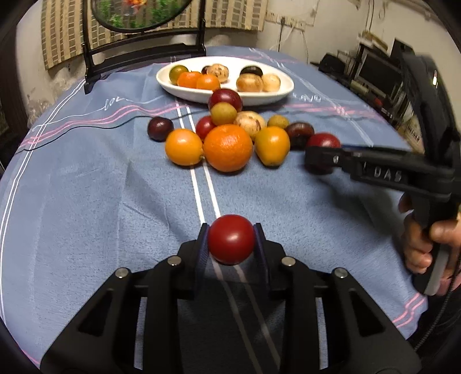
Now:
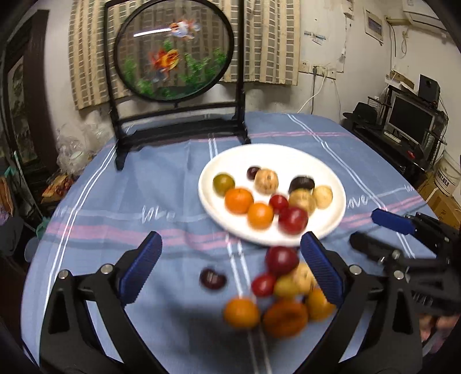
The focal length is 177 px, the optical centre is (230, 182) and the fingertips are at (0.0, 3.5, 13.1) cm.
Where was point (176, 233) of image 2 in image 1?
[131, 107]
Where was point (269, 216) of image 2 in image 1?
[216, 83]
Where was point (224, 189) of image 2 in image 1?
[178, 74]
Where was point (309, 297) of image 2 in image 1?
[256, 137]
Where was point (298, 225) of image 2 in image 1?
[243, 88]
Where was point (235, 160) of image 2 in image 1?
[192, 64]
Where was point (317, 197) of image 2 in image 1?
[265, 81]
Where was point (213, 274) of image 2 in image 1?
[160, 119]
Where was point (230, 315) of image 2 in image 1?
[171, 144]
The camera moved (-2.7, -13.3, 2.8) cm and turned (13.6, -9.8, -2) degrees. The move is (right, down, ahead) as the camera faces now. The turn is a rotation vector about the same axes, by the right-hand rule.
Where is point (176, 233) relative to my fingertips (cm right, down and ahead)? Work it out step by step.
Same point in image 1: (131, 107)
Lens distortion: too large to triangulate
Estimated depth: about 23.6 cm
Right of the camera: about -7.7 cm
Down from the camera: about 7.3 cm
From the fingertips = (right, down, depth) - fingertips = (-7.7, 7.3, 23.6) - (0.0, 3.5, 13.1) = (-7.7, 3.8, 10.5) cm
Between the fingers? no
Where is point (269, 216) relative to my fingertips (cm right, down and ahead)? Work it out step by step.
Same point in image 1: (216, 83)
Lens distortion: too large to triangulate
Estimated depth: about 23.2 cm
Right of the camera: about 5.3 cm
Down from the camera: about 4.6 cm
From the fingertips = (right, down, depth) - fingertips = (5.3, 4.6, 23.2) - (0.0, 3.5, 13.1) = (5.3, 1.1, 10.1) cm
Between the fingers? no
